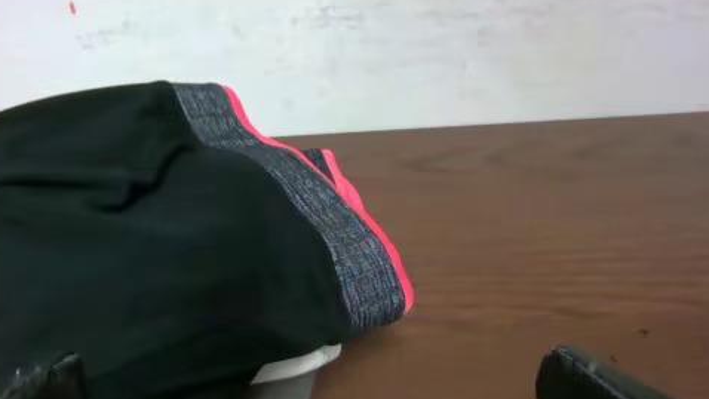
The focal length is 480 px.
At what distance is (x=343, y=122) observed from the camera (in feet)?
1.978

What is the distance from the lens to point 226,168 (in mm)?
241

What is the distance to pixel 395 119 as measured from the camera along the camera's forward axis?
24.20 inches

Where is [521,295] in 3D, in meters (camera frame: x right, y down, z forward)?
(0.122, 0.071, 0.364)

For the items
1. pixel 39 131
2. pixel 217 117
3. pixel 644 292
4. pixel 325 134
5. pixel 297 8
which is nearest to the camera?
pixel 39 131

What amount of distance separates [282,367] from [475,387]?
0.412 feet

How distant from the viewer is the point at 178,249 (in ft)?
0.638

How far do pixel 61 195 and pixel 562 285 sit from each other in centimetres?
34.0

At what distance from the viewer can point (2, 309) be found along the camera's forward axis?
162mm

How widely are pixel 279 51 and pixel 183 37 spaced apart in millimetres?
106

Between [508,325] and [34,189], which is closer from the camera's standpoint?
[34,189]

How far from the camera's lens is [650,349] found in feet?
1.059

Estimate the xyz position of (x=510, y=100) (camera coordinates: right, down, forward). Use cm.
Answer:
(19.8, -12.7, 63.2)

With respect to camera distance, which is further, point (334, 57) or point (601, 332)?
point (334, 57)

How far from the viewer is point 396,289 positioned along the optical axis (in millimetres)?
238

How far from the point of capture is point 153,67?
20.46 inches

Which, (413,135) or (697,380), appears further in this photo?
(413,135)

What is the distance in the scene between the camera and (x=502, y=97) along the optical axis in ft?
2.057

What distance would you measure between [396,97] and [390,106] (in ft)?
0.043

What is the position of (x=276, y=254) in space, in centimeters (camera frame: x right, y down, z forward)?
(-3.4, 2.4, 21.0)

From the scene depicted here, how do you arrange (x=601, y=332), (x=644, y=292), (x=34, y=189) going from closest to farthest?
(x=34, y=189) < (x=601, y=332) < (x=644, y=292)

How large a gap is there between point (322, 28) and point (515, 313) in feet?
1.183

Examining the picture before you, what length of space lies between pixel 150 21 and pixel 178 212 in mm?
370
